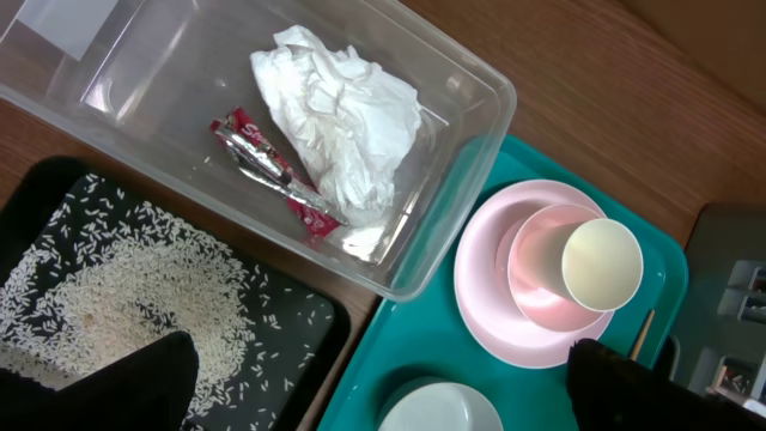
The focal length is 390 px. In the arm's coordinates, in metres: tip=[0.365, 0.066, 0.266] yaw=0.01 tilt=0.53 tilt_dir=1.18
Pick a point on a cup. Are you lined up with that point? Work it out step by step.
Cup: pixel (581, 261)
Where the gripper would land: (326, 271)
Error right in the image ≈ 0.213 m
Error up in the image ≈ 0.004 m
Image right, in the arm's axes = (cos(yaw), sin(yaw)) = (cos(0.01), sin(0.01)) = (1.000, 0.010)
Image up, in the arm's axes = (-sin(yaw), cos(yaw)) = (-0.010, 1.000)
Move = error right × image right + error up × image up = 0.213 × (1.000, 0.010) + 0.004 × (-0.010, 1.000) = (0.213, 0.006) m
New position = tip + move = (0.365, 0.066) + (0.213, 0.006) = (0.578, 0.072) m
Length of the move = √(0.213² + 0.006²) = 0.213 m
Lined up (within 0.02 m)? 0.213 ≥ 0.02, so no
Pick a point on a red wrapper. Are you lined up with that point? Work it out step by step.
Red wrapper: pixel (320, 223)
Where the gripper would land: (326, 271)
Error right in the image ≈ 0.000 m
Error up in the image ≈ 0.034 m
Image right, in the arm's axes = (cos(yaw), sin(yaw)) = (cos(0.01), sin(0.01)) = (1.000, 0.010)
Image up, in the arm's axes = (-sin(yaw), cos(yaw)) = (-0.010, 1.000)
Move = error right × image right + error up × image up = 0.000 × (1.000, 0.010) + 0.034 × (-0.010, 1.000) = (0.000, 0.034) m
New position = tip + move = (0.365, 0.066) + (0.000, 0.034) = (0.365, 0.100) m
Length of the move = √(0.000² + 0.034²) = 0.034 m
Lined up (within 0.02 m)? 0.034 ≥ 0.02, so no
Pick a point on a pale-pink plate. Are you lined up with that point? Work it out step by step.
Pale-pink plate: pixel (528, 346)
Where the gripper would land: (326, 271)
Error right in the image ≈ 0.212 m
Error up in the image ≈ -0.089 m
Image right, in the arm's axes = (cos(yaw), sin(yaw)) = (cos(0.01), sin(0.01)) = (1.000, 0.010)
Image up, in the arm's axes = (-sin(yaw), cos(yaw)) = (-0.010, 1.000)
Move = error right × image right + error up × image up = 0.212 × (1.000, 0.010) + (-0.089) × (-0.010, 1.000) = (0.213, -0.087) m
New position = tip + move = (0.365, 0.066) + (0.213, -0.087) = (0.578, -0.021) m
Length of the move = √(0.213² + (-0.087)²) = 0.230 m
Lined up (within 0.02 m)? 0.230 ≥ 0.02, so no
